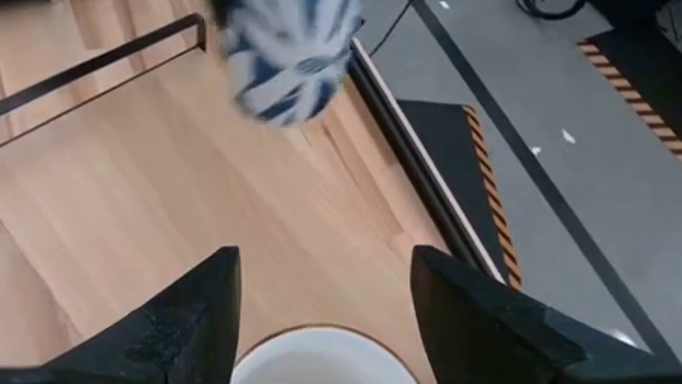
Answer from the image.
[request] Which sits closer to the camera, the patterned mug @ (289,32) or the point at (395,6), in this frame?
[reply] The nearer one is the patterned mug @ (289,32).
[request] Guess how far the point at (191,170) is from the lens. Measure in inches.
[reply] It's roughly 13.7 inches from the lens.
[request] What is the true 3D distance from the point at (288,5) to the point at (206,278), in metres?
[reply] Somewhere around 0.193 metres.
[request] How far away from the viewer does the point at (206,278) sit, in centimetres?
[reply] It's roughly 8.5 centimetres from the lens.
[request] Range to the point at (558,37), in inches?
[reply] 85.1 inches, roughly.
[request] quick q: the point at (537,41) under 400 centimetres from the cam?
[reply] Yes
